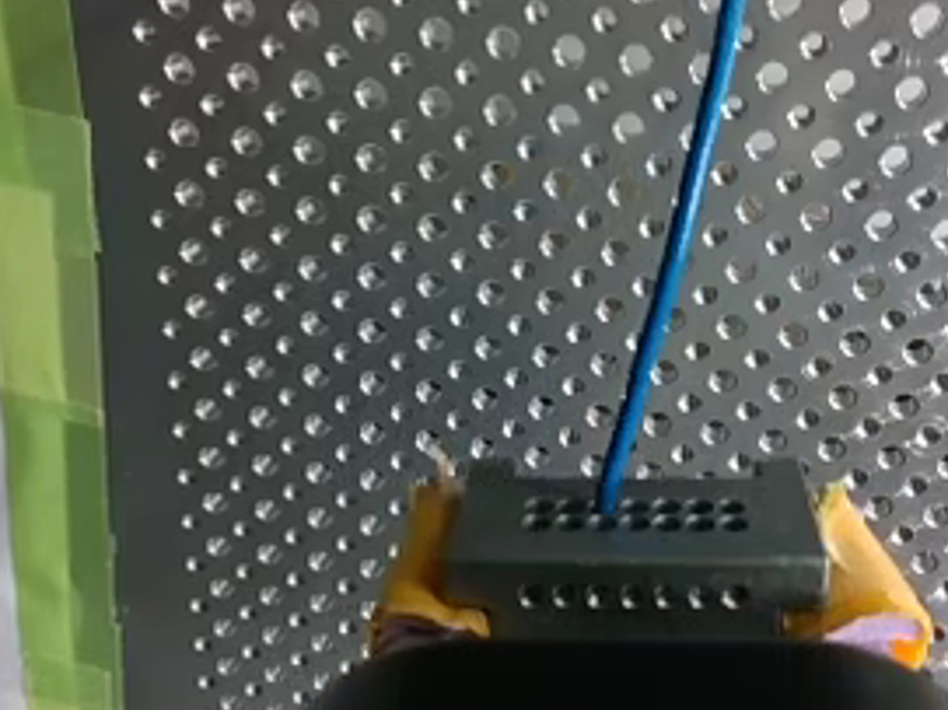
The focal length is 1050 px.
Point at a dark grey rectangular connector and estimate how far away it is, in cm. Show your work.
Position in the image: (690, 564)
Endpoints: (449, 550), (823, 550)
Apparent size = 823 - 449 = 374 px
Physical size: about 4.1 cm
Depth = focal length * physical size / apparent size = 1050 * 4.1 / 374 = 11.5 cm
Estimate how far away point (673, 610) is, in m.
0.116
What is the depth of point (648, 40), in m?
0.307
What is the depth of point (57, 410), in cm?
38.6
